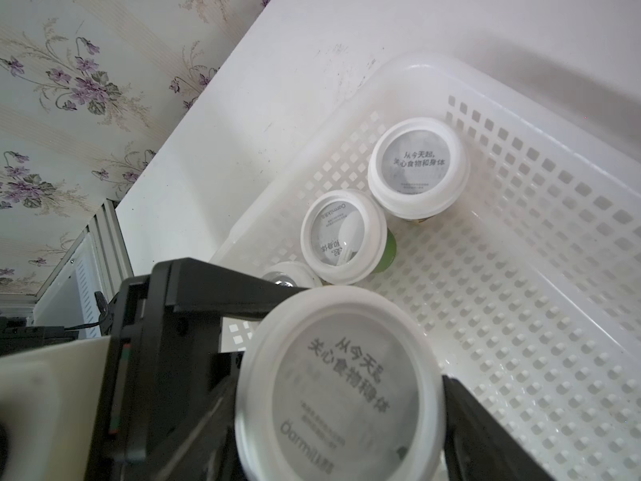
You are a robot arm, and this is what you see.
Camera view: the basket at (x=573, y=291) left or right of the gripper?
a: left
b: right
Answer:
b
Forward distance along the gripper's pointing direction, fingertips to the basket at (x=573, y=291)?
a: 5.3 centimeters
b: 10.4 centimeters
c: 40.7 centimeters
d: 20.6 centimeters
Answer:
b
